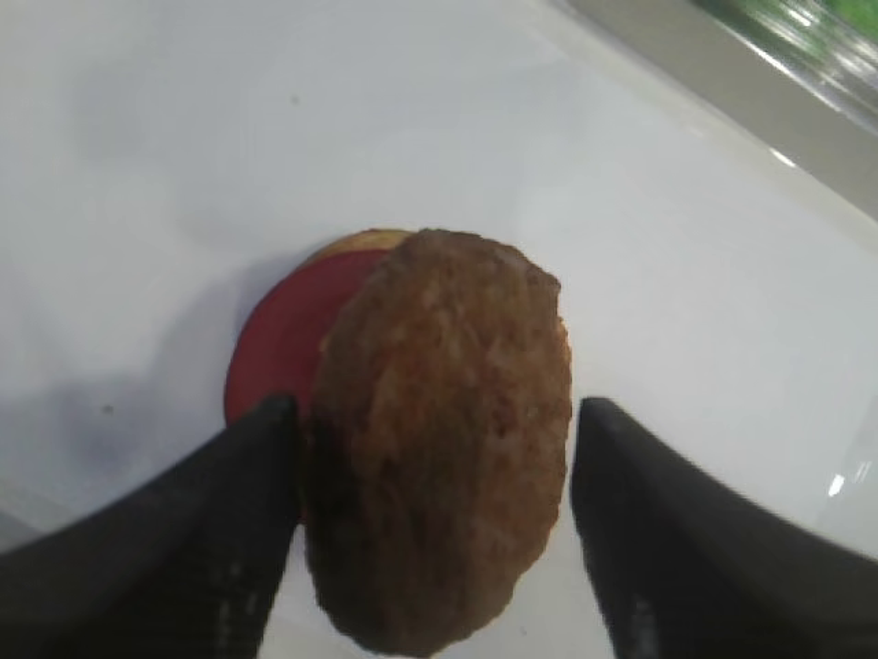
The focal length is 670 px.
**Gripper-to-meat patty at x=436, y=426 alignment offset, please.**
left by 0.1 cm / up by 0.8 cm

